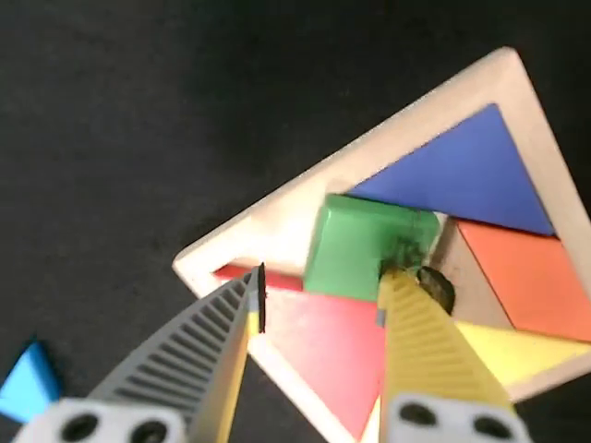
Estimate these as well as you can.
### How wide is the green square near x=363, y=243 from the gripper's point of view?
3.4 cm or so.

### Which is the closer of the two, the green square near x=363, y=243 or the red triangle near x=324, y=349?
The closer one is the green square.

